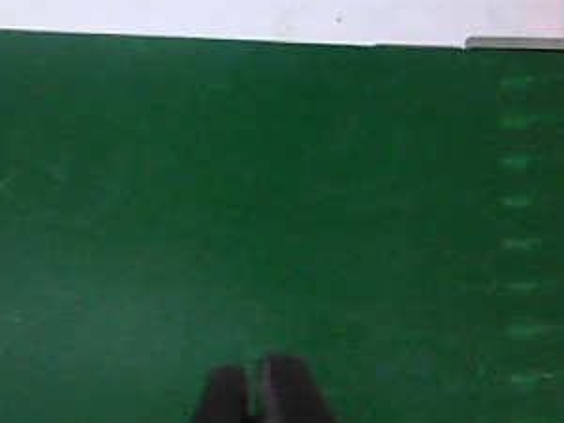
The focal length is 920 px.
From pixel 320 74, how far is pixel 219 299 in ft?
0.30

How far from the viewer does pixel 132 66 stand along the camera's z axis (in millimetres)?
335

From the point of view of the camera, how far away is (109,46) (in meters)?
0.34

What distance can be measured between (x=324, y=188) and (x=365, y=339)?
5.4 centimetres

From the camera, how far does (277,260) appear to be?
0.30 m

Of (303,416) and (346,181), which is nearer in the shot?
(303,416)

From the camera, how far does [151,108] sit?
1.076 ft

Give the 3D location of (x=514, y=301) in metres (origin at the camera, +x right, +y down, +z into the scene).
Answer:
(0.073, 0.028, 0.293)

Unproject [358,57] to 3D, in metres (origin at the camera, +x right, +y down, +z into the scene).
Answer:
(0.027, -0.056, 0.331)

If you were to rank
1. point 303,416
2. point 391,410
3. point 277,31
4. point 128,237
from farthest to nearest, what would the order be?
point 277,31 → point 128,237 → point 391,410 → point 303,416

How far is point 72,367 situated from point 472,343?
0.13 metres

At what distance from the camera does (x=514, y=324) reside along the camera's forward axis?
0.952 ft

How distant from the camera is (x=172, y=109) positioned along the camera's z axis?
32.7cm

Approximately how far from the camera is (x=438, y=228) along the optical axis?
30.4cm

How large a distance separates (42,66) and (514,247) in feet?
0.59

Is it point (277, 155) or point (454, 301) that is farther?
point (277, 155)

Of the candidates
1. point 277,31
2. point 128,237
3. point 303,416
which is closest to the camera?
point 303,416

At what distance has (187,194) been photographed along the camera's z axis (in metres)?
0.31

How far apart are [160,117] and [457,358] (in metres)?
0.13

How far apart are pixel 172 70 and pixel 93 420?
0.415 ft

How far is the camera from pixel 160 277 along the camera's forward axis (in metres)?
0.30

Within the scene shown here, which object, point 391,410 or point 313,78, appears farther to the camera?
point 313,78

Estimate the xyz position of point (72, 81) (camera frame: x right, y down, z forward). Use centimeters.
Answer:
(-7.7, -4.7, 33.4)
